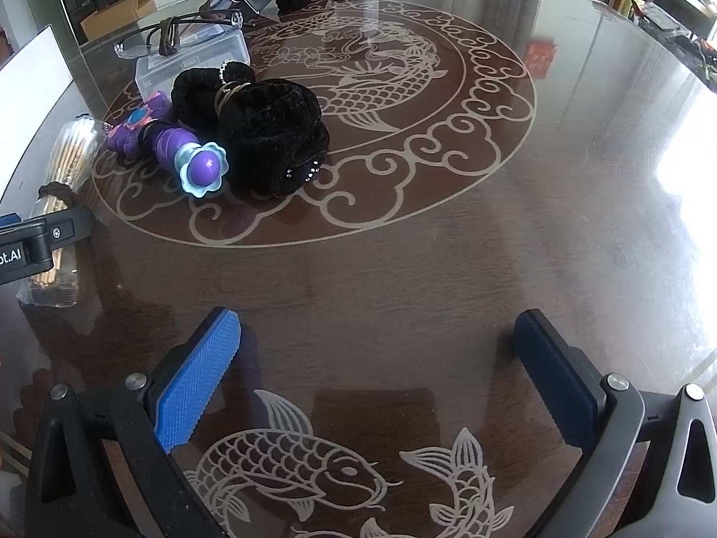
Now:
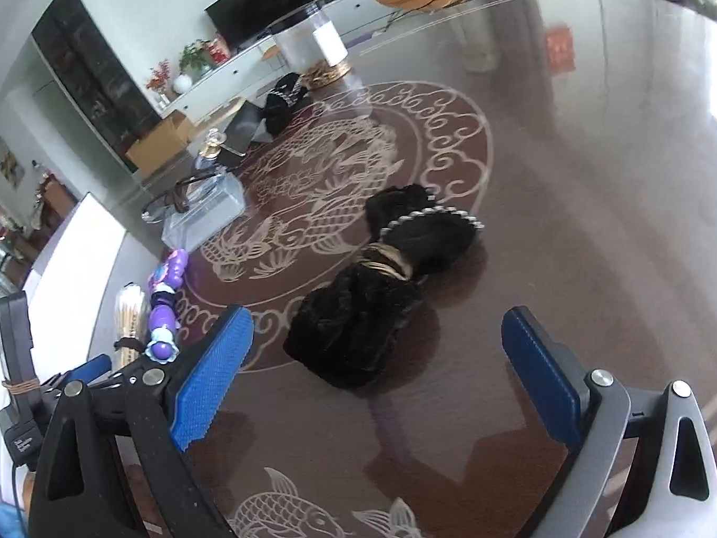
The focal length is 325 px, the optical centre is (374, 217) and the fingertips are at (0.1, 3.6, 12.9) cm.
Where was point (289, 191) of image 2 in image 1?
[306, 60]
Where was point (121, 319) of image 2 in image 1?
[59, 157]
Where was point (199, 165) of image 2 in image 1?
[214, 5]
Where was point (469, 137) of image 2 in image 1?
[513, 77]
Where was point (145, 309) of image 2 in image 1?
[93, 151]
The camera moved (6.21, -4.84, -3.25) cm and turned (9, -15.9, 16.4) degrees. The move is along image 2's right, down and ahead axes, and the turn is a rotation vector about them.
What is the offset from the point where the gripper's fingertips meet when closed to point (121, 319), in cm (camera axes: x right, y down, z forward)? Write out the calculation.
Same point in image 1: (59, 157)
Lens distortion: too large to triangulate
Estimated depth ≈ 21.3 cm
Right of the camera ≈ -22.6 cm
Down from the camera ≈ 9.1 cm
Offset = (right, down, depth) - fingertips = (-22.6, 9.1, 21.3) - (0.1, 3.6, 12.9) = (-22.7, 5.5, 8.4) cm
Between the fingers? no
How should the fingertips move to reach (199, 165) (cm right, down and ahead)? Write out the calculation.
Same point in image 1: (214, 5)
Lens distortion: too large to triangulate
Estimated depth ≈ 28.7 cm
Right of the camera ≈ -17.4 cm
Down from the camera ≈ -5.2 cm
Offset = (right, down, depth) - fingertips = (-17.4, -5.2, 28.7) - (0.1, 3.6, 12.9) = (-17.5, -8.8, 15.8) cm
Between the fingers? no
